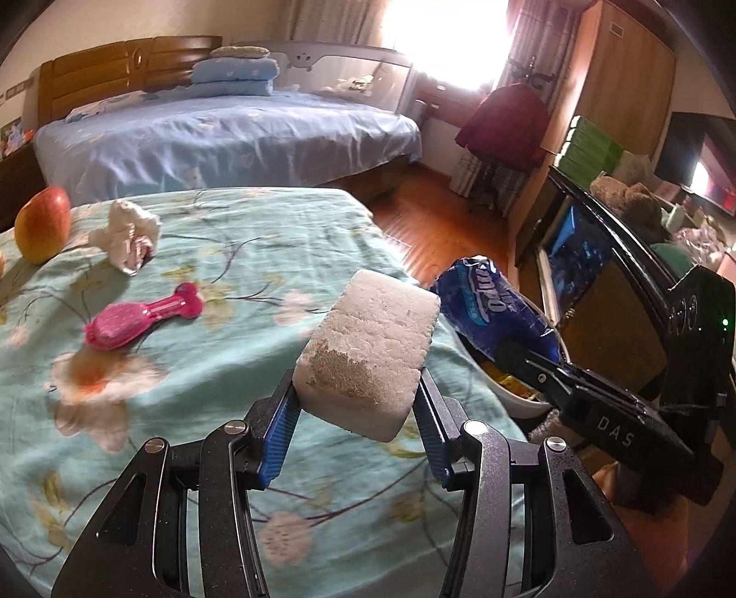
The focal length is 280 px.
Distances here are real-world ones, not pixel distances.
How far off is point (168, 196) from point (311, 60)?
2.060 meters

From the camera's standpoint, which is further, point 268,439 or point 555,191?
point 555,191

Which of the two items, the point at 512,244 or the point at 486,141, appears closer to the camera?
the point at 512,244

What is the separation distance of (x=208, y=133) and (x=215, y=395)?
0.553 meters

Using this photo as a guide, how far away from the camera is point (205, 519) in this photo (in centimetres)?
4.1

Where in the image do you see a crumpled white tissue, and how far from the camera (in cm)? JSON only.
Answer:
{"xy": [129, 235], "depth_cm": 19.5}

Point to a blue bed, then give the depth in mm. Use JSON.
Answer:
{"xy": [221, 138], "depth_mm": 480}

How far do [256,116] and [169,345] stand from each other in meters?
0.645

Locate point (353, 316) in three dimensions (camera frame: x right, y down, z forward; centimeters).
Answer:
(-0.1, 0.6, 12.3)

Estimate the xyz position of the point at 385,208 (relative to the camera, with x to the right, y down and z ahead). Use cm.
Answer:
(18.1, -54.5, 157.6)

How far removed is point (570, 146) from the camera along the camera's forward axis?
97.3 cm

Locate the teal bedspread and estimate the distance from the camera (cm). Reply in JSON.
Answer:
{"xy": [184, 414], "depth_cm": 14.3}

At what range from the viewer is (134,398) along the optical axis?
13.6 cm

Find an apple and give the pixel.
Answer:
(42, 223)

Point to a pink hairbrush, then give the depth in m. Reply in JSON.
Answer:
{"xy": [138, 320], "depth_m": 0.168}

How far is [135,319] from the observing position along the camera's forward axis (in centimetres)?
16.6

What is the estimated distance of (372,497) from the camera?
5.41 inches

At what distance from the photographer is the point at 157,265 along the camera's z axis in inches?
8.90

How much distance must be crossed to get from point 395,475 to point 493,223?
86.67 inches

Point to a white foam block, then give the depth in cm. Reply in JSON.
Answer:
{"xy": [368, 354], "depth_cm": 10.9}

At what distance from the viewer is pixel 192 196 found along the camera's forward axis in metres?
0.325

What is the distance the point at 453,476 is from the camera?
2.44 inches

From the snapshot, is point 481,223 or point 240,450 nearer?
point 240,450
